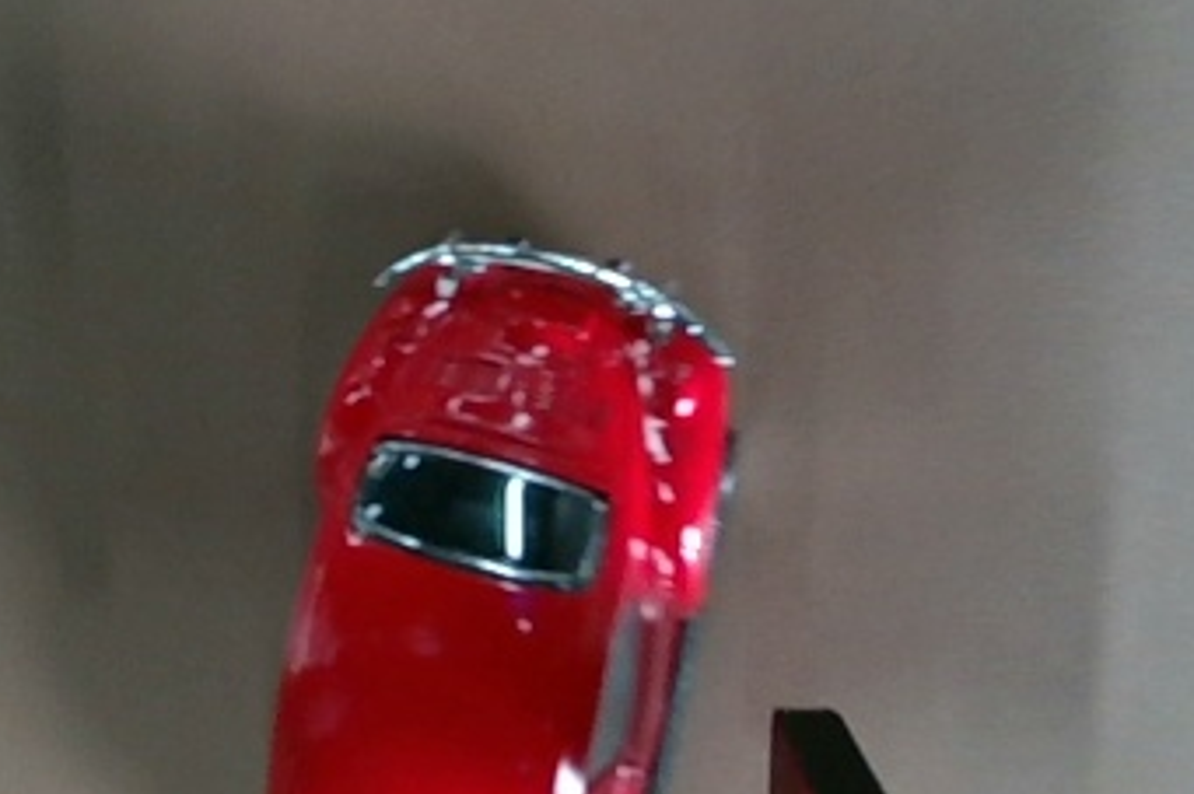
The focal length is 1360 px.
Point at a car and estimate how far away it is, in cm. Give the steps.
Pixel: (523, 452)
Edge pixels: (294, 622), (675, 698)
Size in pixels = √((675 - 294)² + (698 - 622)²) = 389 px
Actual size ≈ 4.1 cm
Depth = focal length · actual size / size in pixels = 1360 · 4.1 / 389 = 14.3 cm
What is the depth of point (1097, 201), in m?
0.136
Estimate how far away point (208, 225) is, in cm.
16.7
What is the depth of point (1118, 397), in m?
0.139
